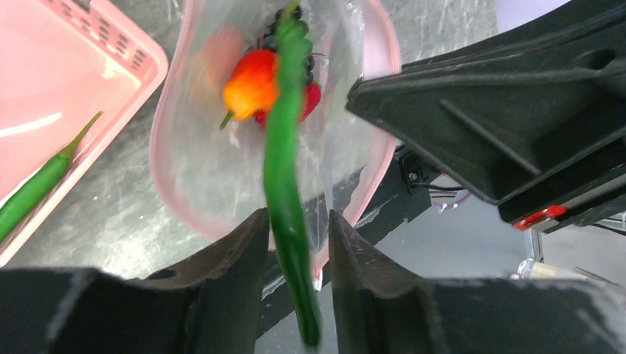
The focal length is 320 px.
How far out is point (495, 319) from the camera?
0.103ft

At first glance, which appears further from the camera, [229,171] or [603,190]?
[229,171]

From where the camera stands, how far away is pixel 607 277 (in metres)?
0.684

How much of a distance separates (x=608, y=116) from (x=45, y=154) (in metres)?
0.371

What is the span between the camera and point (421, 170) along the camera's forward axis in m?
0.532

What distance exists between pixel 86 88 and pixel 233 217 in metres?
0.192

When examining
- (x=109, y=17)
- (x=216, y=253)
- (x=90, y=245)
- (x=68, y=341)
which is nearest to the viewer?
(x=68, y=341)

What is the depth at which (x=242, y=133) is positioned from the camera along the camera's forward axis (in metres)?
0.372

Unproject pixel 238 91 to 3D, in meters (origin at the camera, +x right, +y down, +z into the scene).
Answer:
(-0.060, -0.071, 0.257)

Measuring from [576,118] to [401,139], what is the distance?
0.205 ft

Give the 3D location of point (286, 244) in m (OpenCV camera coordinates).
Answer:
(-0.011, 0.028, 0.137)

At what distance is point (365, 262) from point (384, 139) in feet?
0.258

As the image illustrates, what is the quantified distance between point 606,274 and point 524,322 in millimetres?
922

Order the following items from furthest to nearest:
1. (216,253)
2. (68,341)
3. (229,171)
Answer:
(229,171)
(216,253)
(68,341)

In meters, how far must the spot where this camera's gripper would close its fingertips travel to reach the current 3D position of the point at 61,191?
0.183

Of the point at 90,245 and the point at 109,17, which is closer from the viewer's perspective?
the point at 109,17

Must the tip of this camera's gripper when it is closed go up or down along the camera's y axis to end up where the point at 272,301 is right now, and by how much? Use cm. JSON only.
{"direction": "down", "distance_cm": 14.1}

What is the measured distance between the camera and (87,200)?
0.296 m

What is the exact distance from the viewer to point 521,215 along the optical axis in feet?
0.430

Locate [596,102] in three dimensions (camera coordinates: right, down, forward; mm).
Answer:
(99, -27, 110)

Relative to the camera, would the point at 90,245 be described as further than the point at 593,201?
Yes

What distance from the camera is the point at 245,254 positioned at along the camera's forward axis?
0.094m

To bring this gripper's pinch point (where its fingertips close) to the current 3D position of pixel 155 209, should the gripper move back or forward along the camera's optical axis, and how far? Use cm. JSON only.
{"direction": "forward", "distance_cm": 18.0}

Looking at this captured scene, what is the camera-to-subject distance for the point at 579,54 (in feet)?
0.328

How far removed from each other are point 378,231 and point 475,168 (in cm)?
37.4

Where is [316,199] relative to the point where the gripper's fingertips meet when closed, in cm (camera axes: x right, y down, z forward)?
(1.2, 1.1, 28.9)

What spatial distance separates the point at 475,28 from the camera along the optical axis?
0.596 meters
